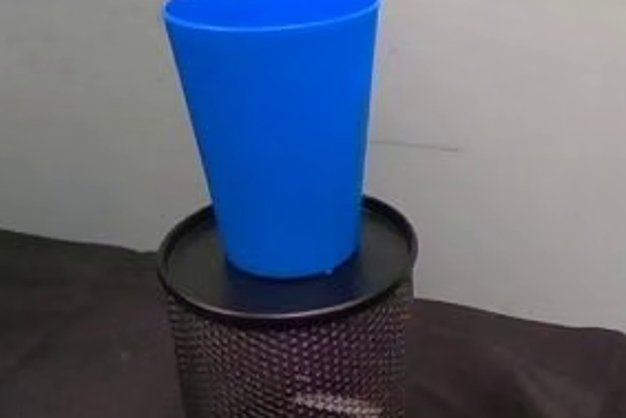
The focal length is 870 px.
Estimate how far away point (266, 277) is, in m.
0.26
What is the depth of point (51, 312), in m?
0.42
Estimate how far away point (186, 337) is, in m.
0.26
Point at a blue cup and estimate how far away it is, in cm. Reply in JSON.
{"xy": [275, 54], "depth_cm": 22.0}
